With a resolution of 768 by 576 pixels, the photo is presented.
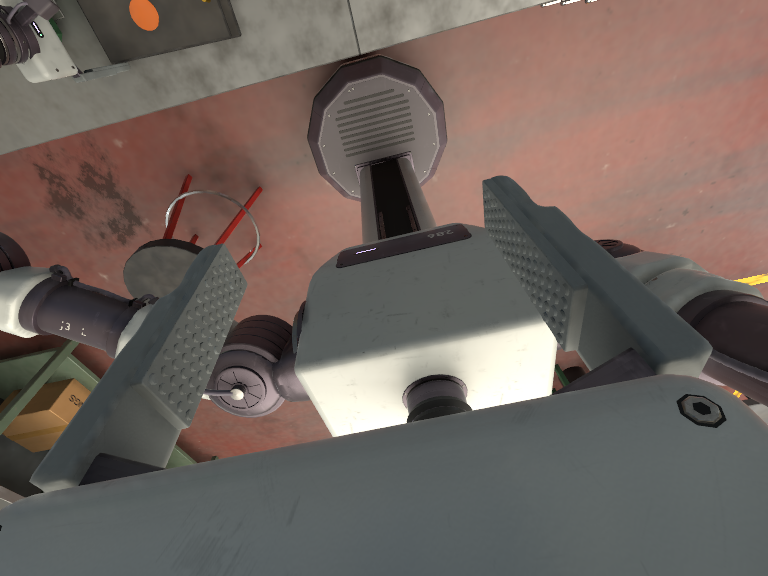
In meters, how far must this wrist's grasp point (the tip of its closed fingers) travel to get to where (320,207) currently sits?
1.654

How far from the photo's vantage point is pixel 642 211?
187.3cm

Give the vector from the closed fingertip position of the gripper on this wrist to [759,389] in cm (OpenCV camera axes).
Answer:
(23.3, 8.1, 6.2)

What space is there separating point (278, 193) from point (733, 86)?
2.085 m

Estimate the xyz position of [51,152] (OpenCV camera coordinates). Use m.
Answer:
(-1.418, -0.578, 1.489)

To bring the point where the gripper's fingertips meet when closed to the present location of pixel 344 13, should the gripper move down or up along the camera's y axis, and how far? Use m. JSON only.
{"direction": "up", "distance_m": 0.457}

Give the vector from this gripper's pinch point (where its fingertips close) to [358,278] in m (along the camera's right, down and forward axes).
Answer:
(-0.020, 0.010, 0.284)

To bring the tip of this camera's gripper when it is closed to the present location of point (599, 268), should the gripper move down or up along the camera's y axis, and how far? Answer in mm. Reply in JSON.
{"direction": "down", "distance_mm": 17}

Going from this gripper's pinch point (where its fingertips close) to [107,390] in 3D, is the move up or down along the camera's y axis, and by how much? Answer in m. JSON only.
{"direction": "down", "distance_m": 0.046}

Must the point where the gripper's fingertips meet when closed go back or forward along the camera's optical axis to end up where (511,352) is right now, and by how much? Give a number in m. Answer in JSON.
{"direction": "forward", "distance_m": 0.193}

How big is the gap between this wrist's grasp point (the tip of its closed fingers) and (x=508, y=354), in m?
0.250

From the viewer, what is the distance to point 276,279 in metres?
1.964

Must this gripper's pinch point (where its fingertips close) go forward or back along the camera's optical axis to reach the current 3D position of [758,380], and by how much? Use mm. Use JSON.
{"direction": "forward", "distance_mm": 61}

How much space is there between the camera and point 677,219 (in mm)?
1920

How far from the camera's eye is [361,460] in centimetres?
4.5

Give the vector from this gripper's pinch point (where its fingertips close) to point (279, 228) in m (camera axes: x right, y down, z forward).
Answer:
(-0.521, -0.282, 1.634)

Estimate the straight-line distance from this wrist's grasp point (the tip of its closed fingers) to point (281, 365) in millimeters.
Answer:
278

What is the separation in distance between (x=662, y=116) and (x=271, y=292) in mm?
2119

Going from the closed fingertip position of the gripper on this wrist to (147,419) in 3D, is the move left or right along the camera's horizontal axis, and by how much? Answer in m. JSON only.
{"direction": "left", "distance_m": 0.050}

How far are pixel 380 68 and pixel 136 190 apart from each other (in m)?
1.241
